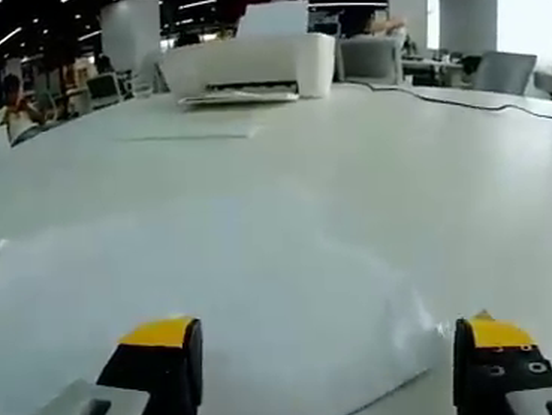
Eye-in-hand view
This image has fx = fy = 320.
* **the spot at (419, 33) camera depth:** 427 centimeters
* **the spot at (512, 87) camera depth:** 99 centimeters
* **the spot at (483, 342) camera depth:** 7 centimeters
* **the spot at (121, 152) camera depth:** 43 centimeters
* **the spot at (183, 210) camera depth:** 24 centimeters
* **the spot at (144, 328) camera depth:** 10 centimeters
